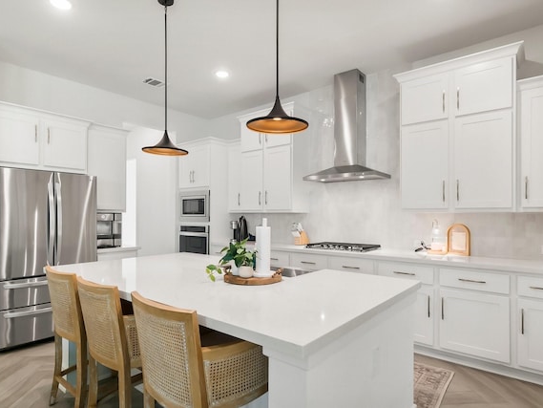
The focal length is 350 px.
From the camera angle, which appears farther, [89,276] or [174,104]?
[174,104]

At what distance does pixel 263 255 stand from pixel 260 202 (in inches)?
103

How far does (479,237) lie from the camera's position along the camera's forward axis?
3.26 metres

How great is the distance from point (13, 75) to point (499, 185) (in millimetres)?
5008

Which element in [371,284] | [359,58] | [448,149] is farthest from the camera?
[359,58]

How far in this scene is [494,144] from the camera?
2.86m

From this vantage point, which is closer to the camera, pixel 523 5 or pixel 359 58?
pixel 523 5

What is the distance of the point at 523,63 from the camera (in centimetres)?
307

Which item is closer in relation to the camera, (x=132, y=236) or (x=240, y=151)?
(x=240, y=151)

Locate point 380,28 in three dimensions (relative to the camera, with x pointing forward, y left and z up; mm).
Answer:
(3058, -965, 1555)

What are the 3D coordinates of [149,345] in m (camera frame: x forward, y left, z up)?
(1.43, 0.50, -0.58)

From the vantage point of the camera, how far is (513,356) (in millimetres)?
2638

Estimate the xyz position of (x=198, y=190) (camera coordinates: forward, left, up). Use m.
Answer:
(5.14, 1.08, 0.20)

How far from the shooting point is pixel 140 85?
4475mm

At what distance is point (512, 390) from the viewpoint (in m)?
2.50

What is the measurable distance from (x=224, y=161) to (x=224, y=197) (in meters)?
0.52

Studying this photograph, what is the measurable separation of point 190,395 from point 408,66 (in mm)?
3772

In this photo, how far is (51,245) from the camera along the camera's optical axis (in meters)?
3.56

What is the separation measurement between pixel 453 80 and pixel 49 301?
14.5ft

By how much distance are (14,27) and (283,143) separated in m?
2.82

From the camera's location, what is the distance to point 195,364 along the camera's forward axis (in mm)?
1266

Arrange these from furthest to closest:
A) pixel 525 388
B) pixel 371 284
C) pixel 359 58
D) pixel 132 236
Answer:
1. pixel 132 236
2. pixel 359 58
3. pixel 525 388
4. pixel 371 284

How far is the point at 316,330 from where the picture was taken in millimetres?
1187
